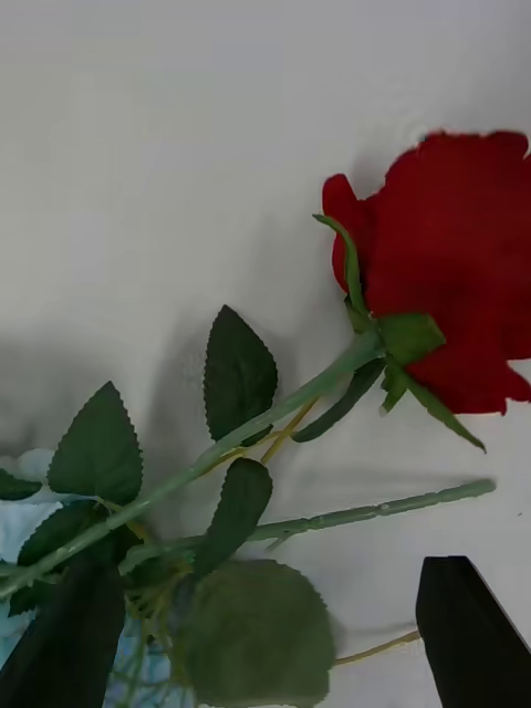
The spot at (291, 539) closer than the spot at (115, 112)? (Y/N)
N
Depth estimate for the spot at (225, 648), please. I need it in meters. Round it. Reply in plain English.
0.23 m from the camera.
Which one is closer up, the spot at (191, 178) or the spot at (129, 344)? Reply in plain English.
It's the spot at (191, 178).
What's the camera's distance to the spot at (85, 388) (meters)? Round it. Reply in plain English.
It's about 0.19 m away.
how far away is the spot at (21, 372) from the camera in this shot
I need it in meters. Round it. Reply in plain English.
I'd estimate 0.19 m.
